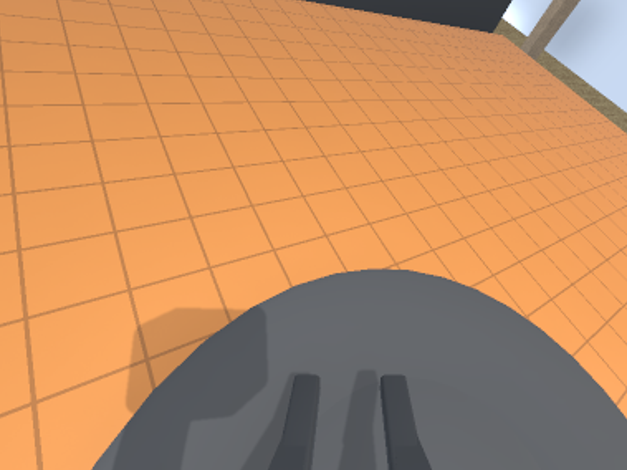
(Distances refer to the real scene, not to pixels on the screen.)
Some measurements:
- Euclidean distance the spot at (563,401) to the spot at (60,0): 42.2 cm
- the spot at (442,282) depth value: 14.4 cm
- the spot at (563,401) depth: 12.2 cm
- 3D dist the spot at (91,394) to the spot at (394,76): 35.7 cm
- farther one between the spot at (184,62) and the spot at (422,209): the spot at (184,62)
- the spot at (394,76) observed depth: 32.6 cm
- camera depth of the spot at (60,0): 26.2 cm
